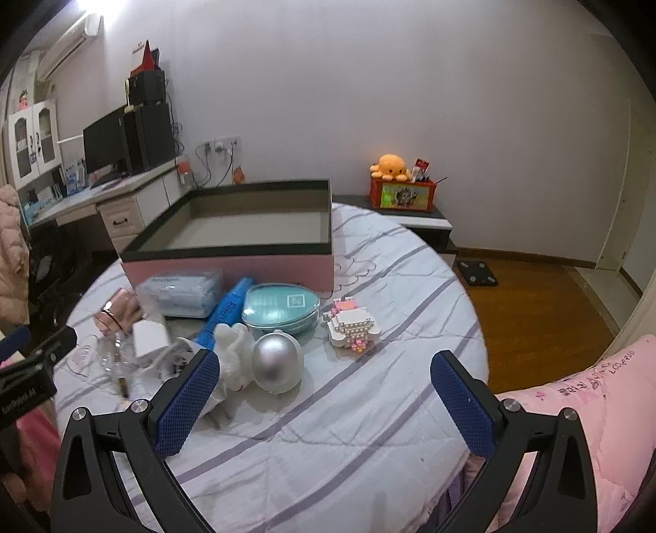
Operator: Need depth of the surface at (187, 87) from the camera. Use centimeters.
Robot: The surface at (187, 87) has a depth from the camera of 97.1 cm.
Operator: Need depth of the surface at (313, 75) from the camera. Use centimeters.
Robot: The surface at (313, 75) has a depth from the camera of 99.4 cm.
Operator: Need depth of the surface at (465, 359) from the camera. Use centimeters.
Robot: The surface at (465, 359) has a depth from the camera of 19.7 cm.
